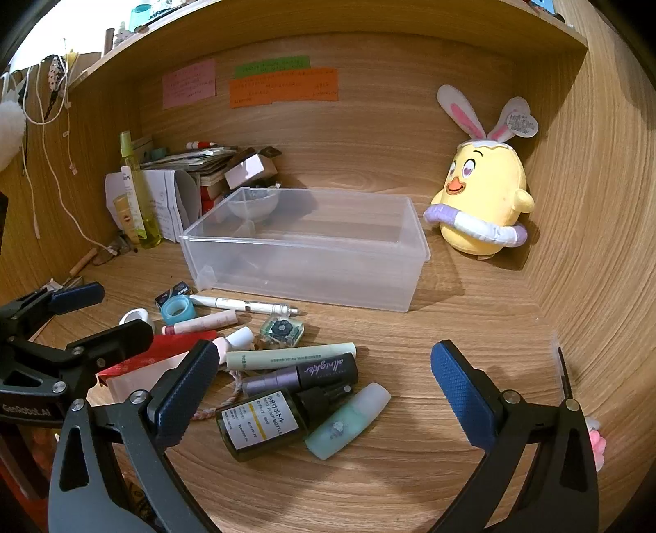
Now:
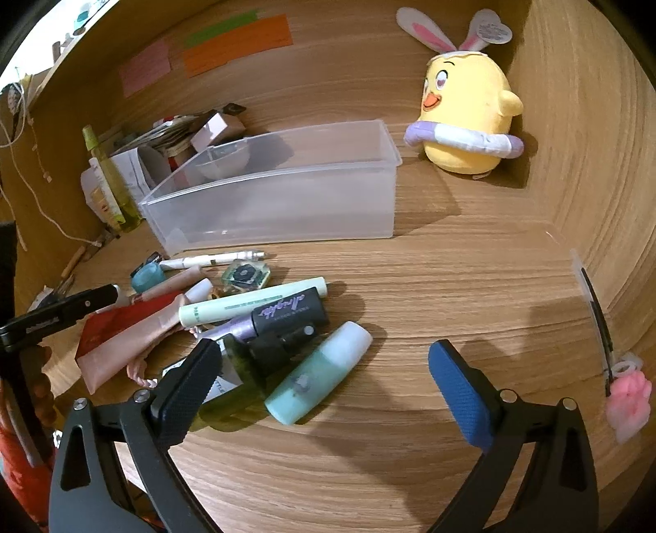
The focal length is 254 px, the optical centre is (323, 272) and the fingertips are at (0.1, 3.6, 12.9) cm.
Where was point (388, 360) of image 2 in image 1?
[399, 414]
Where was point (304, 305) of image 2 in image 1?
[342, 368]
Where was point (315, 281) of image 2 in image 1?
[348, 346]
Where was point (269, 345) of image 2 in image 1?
[317, 399]
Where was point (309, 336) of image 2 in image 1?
[347, 393]
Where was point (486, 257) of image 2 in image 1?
[480, 336]
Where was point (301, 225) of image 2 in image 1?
[332, 291]
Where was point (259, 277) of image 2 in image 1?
[296, 334]
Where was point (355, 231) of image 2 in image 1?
[376, 303]
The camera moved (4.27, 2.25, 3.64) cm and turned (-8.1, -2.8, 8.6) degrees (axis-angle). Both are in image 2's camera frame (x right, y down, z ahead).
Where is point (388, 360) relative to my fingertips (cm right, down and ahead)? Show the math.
Same point in image 1: (399, 414)
Lens distortion: too large to triangulate
Depth ~ 14.1 cm
Right of the camera ~ 3.8 cm
Down from the camera ~ 5.3 cm
Offset = (right, down, depth) - fingertips = (3.8, 5.3, 14.1) - (0.1, 3.6, 12.9) = (3.7, 1.7, 1.2) cm
Between the fingers? no
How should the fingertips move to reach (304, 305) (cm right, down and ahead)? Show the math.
Same point in image 1: (342, 368)
Lens distortion: small
Without the rotation = (342, 368) rotated by (8.1, 2.8, -8.6) degrees = (365, 325)
Disparity in x = 365 - 304 = 61 px
Pixels from centre = 365 - 323 = 42 px
Depth = (focal length * move right - pixels from centre * move ahead) / disparity = (254 * 4.27 - 42 * 3.64) / 61 = (1084.58 - 152.88) / 61 = 931.7 / 61 = 15.3 cm
Right of the camera = (x - centre x) * depth / focal length = (304 - 323) * 15.3 / 254 = -1.1 cm
Down from the camera = (y - centre y) * depth / focal length = (305 - 272) * 15.3 / 254 = 2.0 cm
Offset = (right, down, depth) - fingertips = (-1.1, 2.0, 15.3) - (0.1, 3.6, 12.9) = (-1.2, -1.6, 2.4) cm
Between the fingers? no
